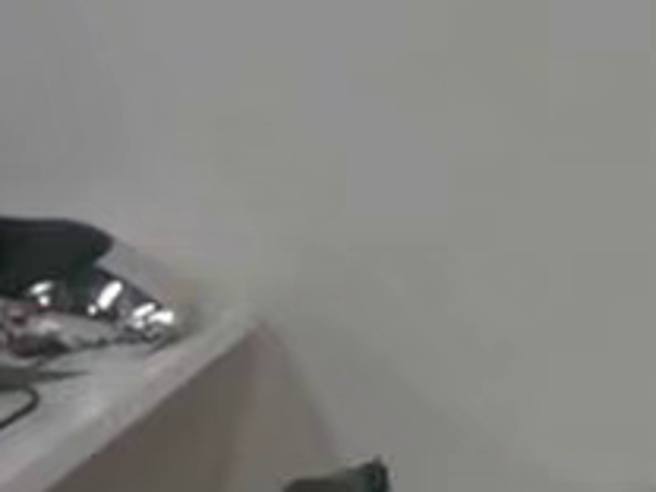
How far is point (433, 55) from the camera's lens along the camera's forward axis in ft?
2.326

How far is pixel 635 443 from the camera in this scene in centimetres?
71.1

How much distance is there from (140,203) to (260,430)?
0.190 metres

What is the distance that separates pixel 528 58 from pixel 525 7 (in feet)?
0.109

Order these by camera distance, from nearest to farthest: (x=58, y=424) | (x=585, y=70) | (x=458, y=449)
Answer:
(x=58, y=424) < (x=585, y=70) < (x=458, y=449)

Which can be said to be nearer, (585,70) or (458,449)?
(585,70)

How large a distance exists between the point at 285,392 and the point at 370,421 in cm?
6.8

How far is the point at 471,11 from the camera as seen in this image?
0.693 m

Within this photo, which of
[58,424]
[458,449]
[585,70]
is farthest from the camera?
[458,449]

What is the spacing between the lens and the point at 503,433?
0.746 m

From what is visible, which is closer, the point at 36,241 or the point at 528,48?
the point at 528,48

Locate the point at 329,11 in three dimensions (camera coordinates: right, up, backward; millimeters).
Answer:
(5, 161, -728)

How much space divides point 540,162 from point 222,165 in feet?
0.761

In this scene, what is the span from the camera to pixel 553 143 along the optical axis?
2.268 feet

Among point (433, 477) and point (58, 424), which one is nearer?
point (58, 424)

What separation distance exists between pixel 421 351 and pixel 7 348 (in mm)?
282

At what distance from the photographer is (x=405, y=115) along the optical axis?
724 millimetres

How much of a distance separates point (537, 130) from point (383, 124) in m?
0.109

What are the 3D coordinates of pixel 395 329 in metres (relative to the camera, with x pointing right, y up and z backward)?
(0.052, -0.060, -0.759)

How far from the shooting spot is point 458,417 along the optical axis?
0.755 meters

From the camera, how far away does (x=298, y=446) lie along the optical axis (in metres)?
0.807

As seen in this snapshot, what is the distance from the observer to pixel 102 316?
75.9 centimetres

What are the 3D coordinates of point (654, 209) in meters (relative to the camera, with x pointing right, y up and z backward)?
(0.220, 0.025, -0.676)
